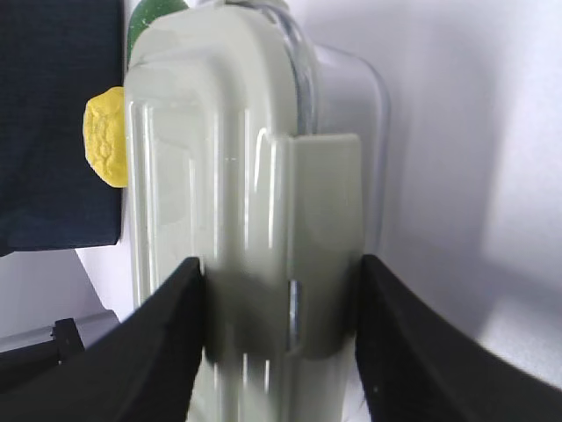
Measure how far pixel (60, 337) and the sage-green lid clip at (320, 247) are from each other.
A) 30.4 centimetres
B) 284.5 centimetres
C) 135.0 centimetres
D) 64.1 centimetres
D
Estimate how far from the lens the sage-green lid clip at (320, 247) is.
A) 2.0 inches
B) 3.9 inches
B
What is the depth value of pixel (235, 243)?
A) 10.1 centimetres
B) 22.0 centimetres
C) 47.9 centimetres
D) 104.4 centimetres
A
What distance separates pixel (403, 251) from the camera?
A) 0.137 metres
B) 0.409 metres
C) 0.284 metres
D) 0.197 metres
A
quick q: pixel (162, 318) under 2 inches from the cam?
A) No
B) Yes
A
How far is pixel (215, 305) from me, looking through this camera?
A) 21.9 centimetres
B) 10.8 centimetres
B
